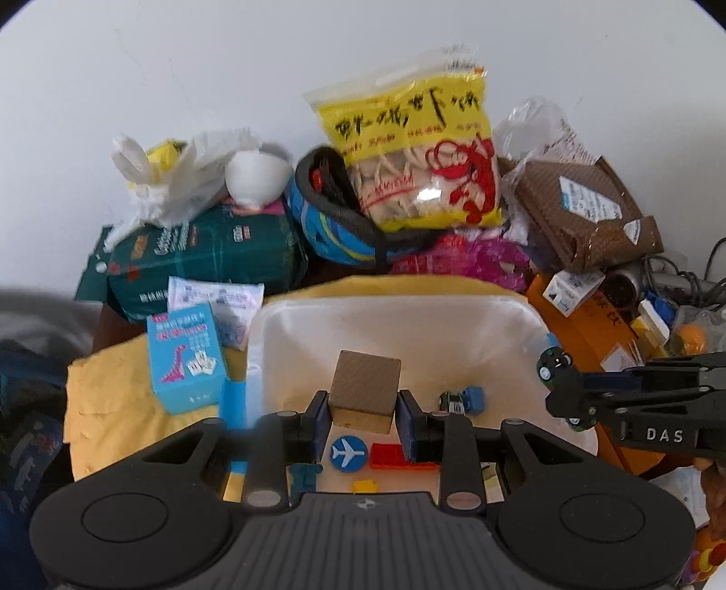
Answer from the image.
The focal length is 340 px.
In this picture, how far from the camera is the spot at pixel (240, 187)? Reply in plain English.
In camera coordinates, the spot at pixel (240, 187) has a depth of 42.1 centimetres.
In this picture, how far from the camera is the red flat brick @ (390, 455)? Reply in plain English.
In camera coordinates, the red flat brick @ (390, 455) has a depth of 33.5 centimetres.
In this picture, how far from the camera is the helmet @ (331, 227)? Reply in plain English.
In camera coordinates, the helmet @ (331, 227) has a depth of 43.5 centimetres.
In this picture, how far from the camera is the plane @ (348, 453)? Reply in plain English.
In camera coordinates, the plane @ (348, 453) has a depth of 33.7 centimetres.
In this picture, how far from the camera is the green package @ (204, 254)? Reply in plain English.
In camera coordinates, the green package @ (204, 254) has a depth of 39.1 centimetres.
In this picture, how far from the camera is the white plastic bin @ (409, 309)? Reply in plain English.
In camera coordinates, the white plastic bin @ (409, 309) has a depth of 30.4 centimetres.
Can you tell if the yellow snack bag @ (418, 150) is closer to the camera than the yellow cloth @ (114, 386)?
no
